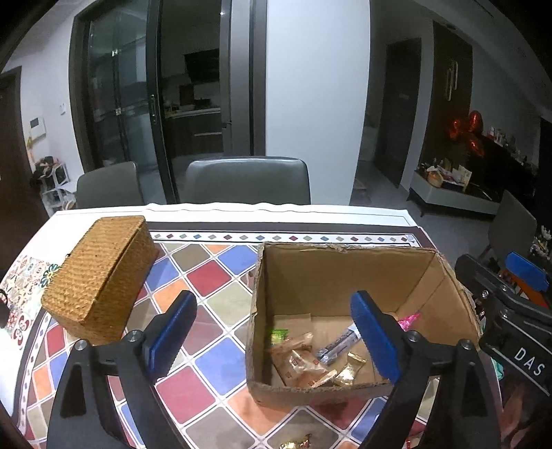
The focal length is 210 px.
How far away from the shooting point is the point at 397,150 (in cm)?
234.4

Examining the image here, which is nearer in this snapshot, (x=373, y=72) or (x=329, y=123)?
(x=329, y=123)

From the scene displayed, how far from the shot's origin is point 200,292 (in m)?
0.341

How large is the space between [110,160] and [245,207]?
5.074 feet

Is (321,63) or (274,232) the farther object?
(321,63)

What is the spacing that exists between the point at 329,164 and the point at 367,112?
7.773 feet

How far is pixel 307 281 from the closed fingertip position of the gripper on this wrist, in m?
0.128

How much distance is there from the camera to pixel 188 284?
353mm

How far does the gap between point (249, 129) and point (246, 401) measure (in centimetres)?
130.1

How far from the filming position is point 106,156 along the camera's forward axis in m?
1.250

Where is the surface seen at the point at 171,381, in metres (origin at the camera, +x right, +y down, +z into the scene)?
(-0.140, 0.201, 0.214)

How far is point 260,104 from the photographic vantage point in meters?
1.013

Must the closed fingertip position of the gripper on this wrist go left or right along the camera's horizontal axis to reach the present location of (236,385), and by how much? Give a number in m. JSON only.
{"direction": "left", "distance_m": 0.048}

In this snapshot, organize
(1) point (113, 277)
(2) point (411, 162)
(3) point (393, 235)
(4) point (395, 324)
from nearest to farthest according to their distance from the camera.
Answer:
(4) point (395, 324)
(1) point (113, 277)
(3) point (393, 235)
(2) point (411, 162)

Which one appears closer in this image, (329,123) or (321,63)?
(321,63)

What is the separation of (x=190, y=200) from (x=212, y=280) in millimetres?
315

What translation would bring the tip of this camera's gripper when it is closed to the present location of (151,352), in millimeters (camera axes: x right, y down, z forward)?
(-45, 9, -70)

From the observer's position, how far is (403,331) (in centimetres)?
7.1

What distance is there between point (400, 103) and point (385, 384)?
315.2 centimetres

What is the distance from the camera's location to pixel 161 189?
1.482 m

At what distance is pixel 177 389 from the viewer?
0.679ft

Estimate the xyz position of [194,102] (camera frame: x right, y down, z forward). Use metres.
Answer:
(-1.271, -2.137, 2.773)

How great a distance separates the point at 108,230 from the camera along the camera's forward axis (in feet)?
1.073

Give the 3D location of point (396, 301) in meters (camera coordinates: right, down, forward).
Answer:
(0.189, 0.102, 0.275)

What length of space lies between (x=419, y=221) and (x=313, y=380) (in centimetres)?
218.2

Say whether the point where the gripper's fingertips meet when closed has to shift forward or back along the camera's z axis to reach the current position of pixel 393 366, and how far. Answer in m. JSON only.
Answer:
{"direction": "back", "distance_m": 0.072}

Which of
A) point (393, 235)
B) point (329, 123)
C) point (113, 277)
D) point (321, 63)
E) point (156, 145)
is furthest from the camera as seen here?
point (156, 145)
